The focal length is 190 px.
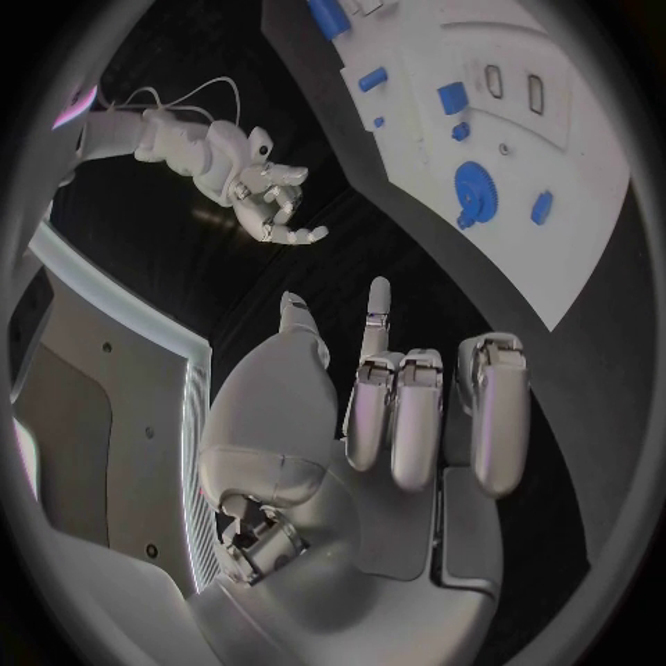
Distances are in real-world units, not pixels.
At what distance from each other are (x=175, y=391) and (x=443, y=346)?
170.3 cm

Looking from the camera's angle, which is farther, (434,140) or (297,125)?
(297,125)

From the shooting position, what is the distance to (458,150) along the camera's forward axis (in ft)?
0.489

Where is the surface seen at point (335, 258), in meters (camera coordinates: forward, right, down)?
(0.960, -0.005, -0.316)

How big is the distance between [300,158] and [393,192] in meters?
0.703

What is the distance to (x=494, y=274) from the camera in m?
0.215

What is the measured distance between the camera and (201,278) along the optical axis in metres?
1.220

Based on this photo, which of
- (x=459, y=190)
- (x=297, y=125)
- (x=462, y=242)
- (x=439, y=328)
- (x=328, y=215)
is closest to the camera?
(x=459, y=190)

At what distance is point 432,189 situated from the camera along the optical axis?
9.86 inches

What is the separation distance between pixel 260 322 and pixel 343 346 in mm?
660

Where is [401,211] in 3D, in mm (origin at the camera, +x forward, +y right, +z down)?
(406, 159, -238)

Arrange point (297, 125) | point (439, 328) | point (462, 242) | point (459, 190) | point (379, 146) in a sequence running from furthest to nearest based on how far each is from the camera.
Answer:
point (297, 125) → point (439, 328) → point (379, 146) → point (462, 242) → point (459, 190)

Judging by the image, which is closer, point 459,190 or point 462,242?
point 459,190

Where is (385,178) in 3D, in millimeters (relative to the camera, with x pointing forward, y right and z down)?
(388, 118, -301)

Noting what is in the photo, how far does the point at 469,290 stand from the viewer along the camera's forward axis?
29.5 cm

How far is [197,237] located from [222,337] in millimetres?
716

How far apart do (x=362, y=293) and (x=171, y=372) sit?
1516 millimetres

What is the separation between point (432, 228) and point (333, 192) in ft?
3.194

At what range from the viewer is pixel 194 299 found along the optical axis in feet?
4.268

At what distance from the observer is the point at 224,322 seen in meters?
1.506

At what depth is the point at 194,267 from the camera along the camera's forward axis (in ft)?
3.612

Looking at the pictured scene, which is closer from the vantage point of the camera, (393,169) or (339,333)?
(393,169)

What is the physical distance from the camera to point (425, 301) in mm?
629
